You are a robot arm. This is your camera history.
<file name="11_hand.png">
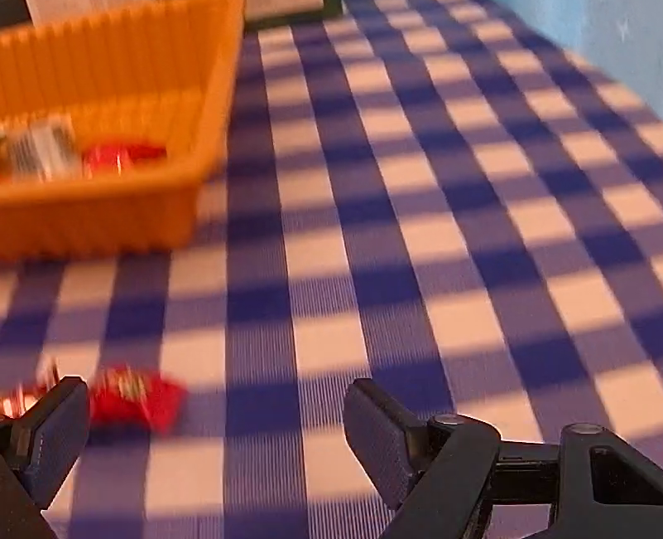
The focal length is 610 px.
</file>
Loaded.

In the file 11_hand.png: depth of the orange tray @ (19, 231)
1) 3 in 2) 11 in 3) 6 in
2) 11 in
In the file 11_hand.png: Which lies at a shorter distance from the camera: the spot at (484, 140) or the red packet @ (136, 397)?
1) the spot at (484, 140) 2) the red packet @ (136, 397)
2) the red packet @ (136, 397)
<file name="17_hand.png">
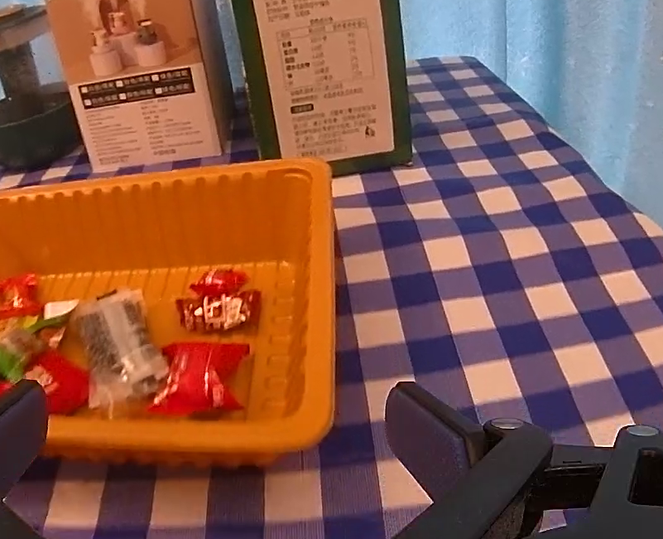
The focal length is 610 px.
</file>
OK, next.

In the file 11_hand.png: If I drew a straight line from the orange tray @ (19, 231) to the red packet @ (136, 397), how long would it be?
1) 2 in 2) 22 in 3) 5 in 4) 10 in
3) 5 in
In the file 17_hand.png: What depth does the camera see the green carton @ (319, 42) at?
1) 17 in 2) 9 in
1) 17 in
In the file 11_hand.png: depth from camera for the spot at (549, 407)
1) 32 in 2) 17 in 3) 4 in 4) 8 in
4) 8 in
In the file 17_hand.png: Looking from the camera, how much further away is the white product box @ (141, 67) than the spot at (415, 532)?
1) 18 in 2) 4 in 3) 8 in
1) 18 in
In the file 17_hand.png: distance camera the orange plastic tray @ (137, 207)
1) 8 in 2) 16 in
2) 16 in
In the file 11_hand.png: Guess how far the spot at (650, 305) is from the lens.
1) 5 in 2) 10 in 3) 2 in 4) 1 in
2) 10 in
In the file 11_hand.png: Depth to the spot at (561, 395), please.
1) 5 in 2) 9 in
2) 9 in
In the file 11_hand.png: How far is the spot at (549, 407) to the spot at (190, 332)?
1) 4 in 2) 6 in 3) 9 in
2) 6 in
